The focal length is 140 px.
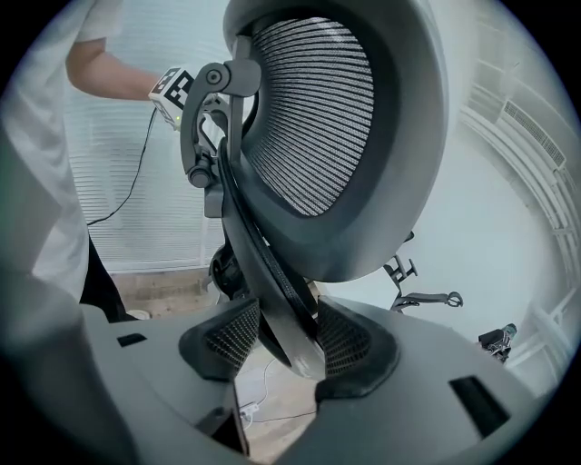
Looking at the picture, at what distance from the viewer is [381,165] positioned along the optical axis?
6.9cm

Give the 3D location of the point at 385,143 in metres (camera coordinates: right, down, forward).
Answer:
(0.056, -0.052, 0.064)

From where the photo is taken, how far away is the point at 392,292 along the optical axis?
661 mm

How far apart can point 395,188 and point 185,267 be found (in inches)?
49.57

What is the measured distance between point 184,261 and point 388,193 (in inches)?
47.87

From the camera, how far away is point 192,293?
82.8 centimetres

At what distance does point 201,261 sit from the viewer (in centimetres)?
96.4

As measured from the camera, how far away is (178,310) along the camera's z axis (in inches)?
27.69

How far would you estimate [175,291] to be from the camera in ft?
2.546

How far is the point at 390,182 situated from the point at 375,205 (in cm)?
1.8

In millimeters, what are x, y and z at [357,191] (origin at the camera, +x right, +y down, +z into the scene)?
(44, -26, 84)

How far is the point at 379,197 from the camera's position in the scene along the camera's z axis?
77 millimetres

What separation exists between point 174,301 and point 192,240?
46.2cm

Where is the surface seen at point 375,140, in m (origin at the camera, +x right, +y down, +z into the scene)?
(0.052, -0.055, 0.068)

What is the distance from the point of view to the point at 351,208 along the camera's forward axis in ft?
0.287

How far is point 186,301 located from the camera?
774 millimetres
